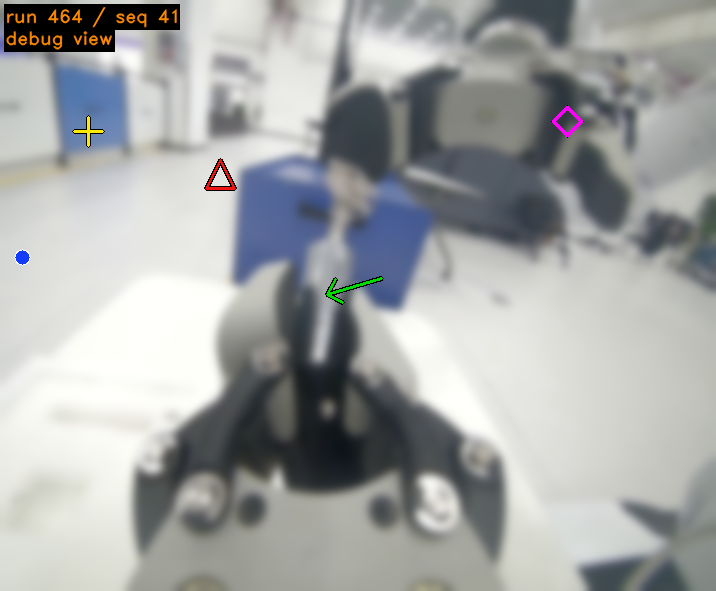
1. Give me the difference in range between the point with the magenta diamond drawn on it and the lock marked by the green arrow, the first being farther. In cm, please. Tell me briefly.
Close to 3.4 cm.
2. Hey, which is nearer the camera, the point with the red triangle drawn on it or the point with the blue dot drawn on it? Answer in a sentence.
the point with the blue dot drawn on it
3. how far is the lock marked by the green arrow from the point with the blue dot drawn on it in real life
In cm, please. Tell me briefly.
About 229.0 cm.
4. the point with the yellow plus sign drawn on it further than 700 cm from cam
no
